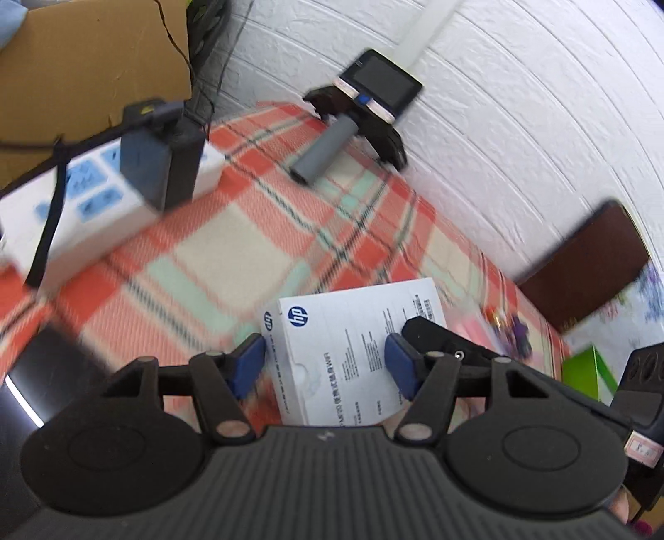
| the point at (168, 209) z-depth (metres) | 0.183 |
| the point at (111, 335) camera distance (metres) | 0.150 |
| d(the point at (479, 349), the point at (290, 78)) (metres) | 0.484 |
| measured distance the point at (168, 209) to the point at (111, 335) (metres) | 0.088 |
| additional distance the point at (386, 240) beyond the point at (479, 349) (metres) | 0.193 |
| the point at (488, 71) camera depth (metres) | 0.323 |
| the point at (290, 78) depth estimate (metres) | 0.442 |
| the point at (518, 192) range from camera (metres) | 0.406 |
